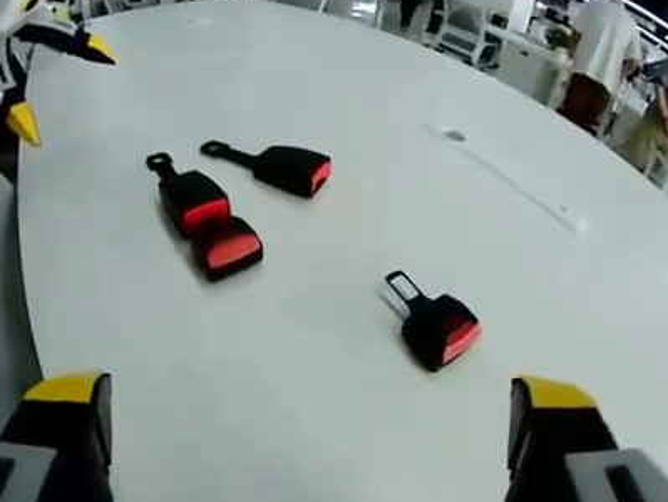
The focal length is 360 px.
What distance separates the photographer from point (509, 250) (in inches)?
14.22

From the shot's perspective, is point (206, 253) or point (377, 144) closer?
point (206, 253)

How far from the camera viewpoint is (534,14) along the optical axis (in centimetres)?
364.1

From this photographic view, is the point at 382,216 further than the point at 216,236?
Yes

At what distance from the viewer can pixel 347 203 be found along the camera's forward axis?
0.365 metres

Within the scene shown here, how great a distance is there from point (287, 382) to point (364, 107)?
469 mm

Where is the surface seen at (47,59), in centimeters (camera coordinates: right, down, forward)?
(-78.3, -52.7, 63.4)

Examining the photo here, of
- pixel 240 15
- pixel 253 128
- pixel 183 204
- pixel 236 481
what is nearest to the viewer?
pixel 236 481

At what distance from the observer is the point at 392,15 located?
4324 millimetres

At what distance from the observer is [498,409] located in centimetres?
23.2

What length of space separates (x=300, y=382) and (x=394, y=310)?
0.321 ft

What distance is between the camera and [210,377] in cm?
21.5

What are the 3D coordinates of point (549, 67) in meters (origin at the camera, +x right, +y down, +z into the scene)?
(1.857, -1.459, 2.270)

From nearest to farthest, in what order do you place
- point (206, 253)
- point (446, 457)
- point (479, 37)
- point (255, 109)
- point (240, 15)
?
point (446, 457) < point (206, 253) < point (255, 109) < point (240, 15) < point (479, 37)

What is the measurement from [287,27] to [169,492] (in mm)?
1165

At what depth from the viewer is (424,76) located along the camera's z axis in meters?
0.768

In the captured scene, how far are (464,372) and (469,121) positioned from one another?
0.512 m

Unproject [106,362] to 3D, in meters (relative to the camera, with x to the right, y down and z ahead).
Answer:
(-0.155, 0.081, 0.202)

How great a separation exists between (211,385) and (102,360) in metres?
0.082

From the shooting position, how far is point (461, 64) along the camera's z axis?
973mm

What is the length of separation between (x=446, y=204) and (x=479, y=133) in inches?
10.62

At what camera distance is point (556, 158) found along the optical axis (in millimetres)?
585

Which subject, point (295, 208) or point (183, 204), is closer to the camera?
point (183, 204)
